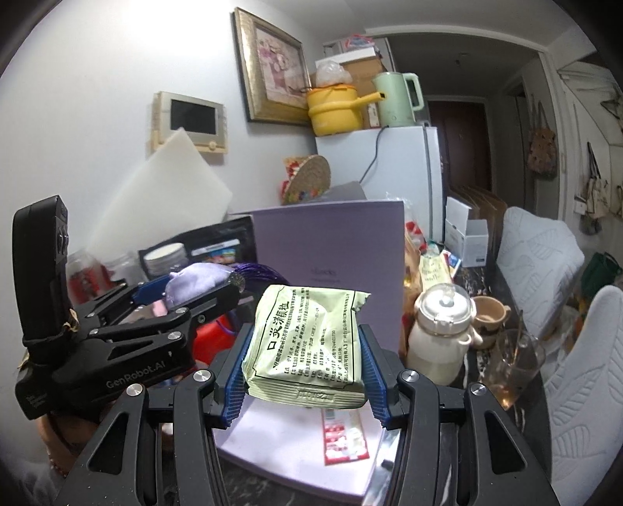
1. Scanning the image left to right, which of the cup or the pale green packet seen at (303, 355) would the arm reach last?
the cup
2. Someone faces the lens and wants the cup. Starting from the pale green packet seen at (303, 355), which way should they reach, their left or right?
left
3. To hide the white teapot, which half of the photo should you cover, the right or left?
right
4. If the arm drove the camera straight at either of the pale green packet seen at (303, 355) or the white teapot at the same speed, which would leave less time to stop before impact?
the pale green packet
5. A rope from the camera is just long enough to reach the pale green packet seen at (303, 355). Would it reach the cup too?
no
